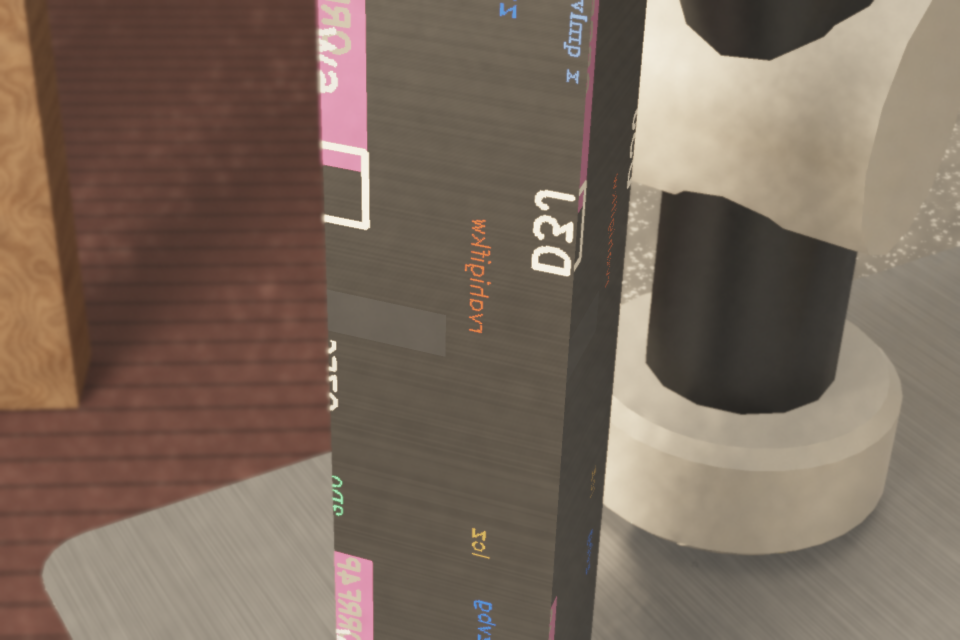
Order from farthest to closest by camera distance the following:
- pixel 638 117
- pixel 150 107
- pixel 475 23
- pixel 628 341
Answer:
1. pixel 150 107
2. pixel 628 341
3. pixel 638 117
4. pixel 475 23

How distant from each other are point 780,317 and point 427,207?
15.3 centimetres

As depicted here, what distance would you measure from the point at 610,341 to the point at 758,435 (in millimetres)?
109

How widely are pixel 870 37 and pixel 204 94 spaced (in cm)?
250.5

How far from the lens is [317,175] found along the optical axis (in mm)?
2513

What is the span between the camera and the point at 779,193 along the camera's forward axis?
14.30 inches

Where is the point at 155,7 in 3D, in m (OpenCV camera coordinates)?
(-0.638, -0.615, 3.099)

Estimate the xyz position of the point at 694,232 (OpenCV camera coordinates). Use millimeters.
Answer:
(53, -22, 389)

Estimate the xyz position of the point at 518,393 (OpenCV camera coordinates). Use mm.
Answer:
(7, 13, 279)

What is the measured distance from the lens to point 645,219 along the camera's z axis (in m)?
0.57

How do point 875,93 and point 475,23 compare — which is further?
point 875,93

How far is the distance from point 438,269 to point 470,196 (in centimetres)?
1.6

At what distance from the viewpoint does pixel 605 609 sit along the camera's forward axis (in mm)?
396

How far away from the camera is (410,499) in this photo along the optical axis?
0.30 meters

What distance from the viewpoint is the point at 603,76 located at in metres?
0.25

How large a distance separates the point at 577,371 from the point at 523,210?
0.04 metres

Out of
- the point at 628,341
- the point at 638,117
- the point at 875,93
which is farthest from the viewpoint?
the point at 628,341

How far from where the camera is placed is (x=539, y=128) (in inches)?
9.87

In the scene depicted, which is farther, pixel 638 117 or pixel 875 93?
pixel 638 117

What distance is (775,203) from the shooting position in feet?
1.20

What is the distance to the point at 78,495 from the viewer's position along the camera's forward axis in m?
1.82

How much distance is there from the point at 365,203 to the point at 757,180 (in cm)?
12.7

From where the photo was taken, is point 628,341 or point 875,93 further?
point 628,341
